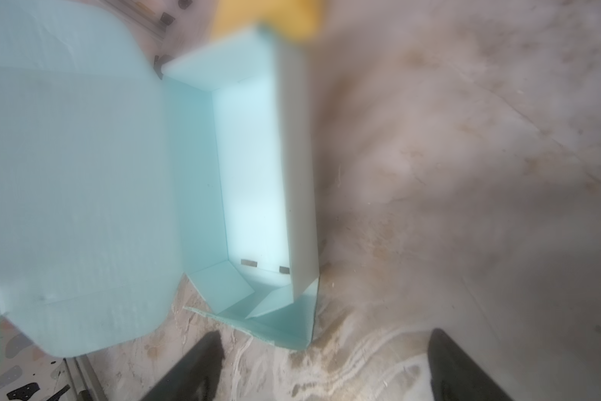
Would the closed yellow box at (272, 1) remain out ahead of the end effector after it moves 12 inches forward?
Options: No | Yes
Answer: No
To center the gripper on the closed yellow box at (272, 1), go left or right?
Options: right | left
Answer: left
